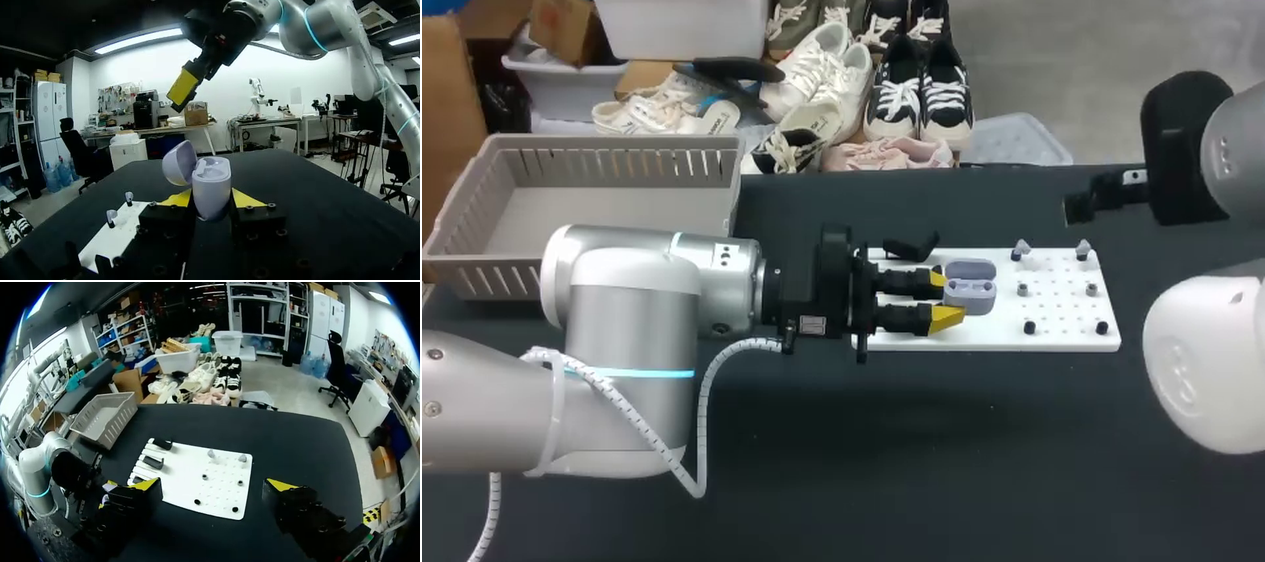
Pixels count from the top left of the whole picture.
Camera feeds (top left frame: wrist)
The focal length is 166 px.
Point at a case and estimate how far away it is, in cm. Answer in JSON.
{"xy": [210, 187], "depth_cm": 9.5}
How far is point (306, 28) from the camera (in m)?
0.221
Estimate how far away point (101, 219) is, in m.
0.235
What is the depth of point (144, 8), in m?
2.403
